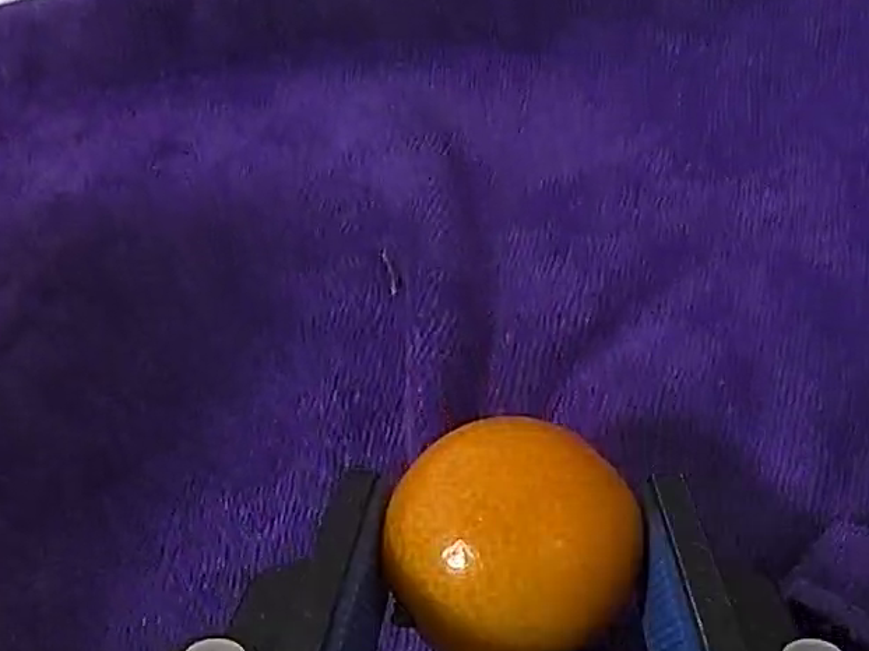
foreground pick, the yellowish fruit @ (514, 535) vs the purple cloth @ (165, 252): The yellowish fruit
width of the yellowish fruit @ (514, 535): 3 centimetres
